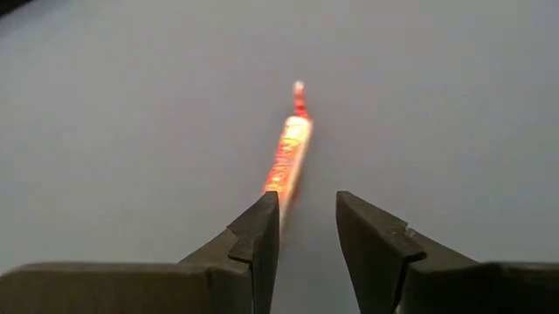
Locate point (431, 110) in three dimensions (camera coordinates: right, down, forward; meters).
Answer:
(0.080, -0.026, 0.151)

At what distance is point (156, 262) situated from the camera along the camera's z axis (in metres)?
0.121

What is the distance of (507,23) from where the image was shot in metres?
0.175

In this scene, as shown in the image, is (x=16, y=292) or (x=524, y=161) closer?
(x=16, y=292)

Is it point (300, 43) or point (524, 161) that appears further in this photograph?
point (300, 43)

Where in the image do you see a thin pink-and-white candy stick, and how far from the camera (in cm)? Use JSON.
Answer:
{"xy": [289, 157], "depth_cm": 13.1}

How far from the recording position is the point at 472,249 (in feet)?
0.398

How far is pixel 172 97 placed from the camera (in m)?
0.157

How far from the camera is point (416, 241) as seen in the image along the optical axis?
0.067 meters

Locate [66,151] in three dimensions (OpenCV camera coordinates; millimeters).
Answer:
(-111, -4, 144)

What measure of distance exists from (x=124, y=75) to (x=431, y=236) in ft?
0.602

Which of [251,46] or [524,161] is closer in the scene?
[524,161]

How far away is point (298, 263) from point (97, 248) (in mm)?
89

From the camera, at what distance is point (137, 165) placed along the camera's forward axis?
14.0 centimetres

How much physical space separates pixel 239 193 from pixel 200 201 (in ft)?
0.061

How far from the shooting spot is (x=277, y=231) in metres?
0.090

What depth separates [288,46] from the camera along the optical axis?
17.1 cm

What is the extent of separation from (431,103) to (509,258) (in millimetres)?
82
